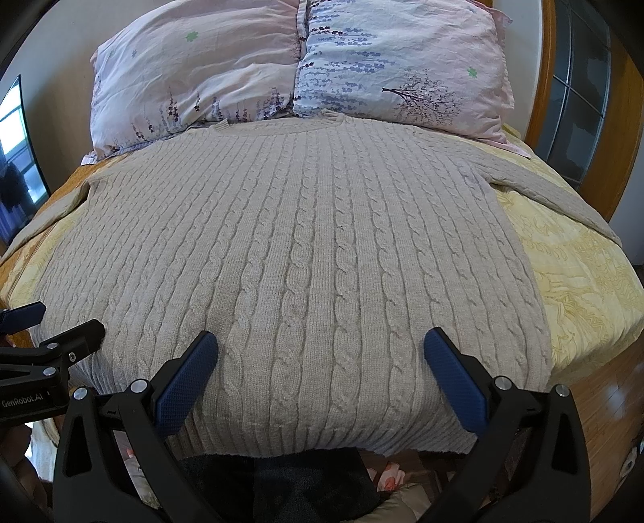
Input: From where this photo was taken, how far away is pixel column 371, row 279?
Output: approx. 5.0 inches
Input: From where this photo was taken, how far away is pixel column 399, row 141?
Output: approx. 10.9 inches
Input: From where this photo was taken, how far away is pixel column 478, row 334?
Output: approx. 4.0 inches
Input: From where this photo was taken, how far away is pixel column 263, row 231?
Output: approx. 6.0 inches
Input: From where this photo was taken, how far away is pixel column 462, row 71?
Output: approx. 10.7 inches
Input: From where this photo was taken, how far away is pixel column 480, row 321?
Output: approx. 4.1 inches
